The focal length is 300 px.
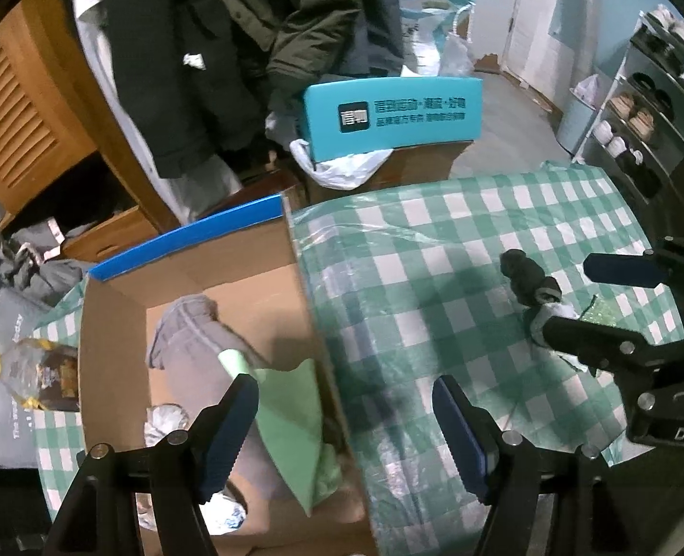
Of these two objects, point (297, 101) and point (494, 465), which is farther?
point (297, 101)

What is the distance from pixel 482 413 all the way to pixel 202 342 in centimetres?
23.9

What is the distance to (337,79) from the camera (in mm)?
412

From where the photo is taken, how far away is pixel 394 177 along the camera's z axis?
1.912 feet

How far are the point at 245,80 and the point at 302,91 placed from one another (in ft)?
0.404

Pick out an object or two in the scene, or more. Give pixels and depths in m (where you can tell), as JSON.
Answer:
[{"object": "green cloth", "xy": [288, 409], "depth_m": 0.208}, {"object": "plastic bag", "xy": [341, 168], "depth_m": 0.481}, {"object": "grey garment", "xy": [192, 332], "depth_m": 0.246}, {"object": "shoe rack", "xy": [643, 120]}, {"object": "teal carton", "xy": [394, 116], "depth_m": 0.447}, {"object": "box", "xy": [281, 312], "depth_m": 0.307}]

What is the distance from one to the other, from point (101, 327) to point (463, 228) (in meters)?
0.435

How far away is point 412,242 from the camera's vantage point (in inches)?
13.32

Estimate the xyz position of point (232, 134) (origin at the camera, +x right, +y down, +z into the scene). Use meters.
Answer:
(-0.195, -0.261, 0.460)

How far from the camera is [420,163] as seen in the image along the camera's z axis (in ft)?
1.856

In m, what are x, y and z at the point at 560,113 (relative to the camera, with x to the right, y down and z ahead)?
(1.222, -0.962, 1.124)

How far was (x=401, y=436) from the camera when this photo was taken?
0.778 ft

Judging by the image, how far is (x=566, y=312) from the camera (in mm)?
251

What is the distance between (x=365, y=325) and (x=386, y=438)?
0.370 feet

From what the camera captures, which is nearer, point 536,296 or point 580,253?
point 536,296

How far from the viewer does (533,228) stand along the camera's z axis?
354 mm

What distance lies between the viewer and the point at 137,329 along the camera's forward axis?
0.946ft

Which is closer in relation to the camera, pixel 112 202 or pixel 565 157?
pixel 112 202
